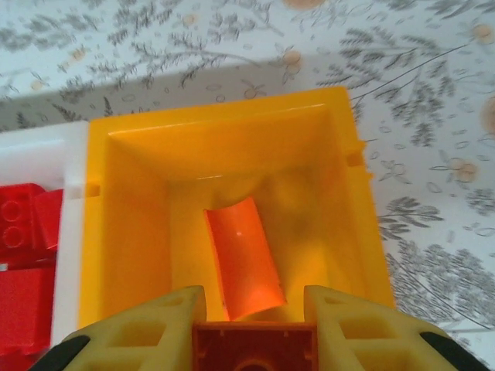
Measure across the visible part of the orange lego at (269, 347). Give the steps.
Physical span ≈ 3.0 cm
Endpoints: (193, 347), (316, 347)
Span in pixels = 316 - 193 = 123 px
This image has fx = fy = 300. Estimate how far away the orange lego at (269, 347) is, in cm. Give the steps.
Distance = focal length * physical span / span in pixels = 300 * 3.0 / 123 = 7.3 cm
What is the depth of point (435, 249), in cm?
18.4
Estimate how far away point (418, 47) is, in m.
0.22
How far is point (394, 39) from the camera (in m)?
0.23
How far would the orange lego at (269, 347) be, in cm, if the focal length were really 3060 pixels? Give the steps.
Distance = focal length * physical span / span in pixels = 3060 * 3.0 / 123 = 74.6 cm
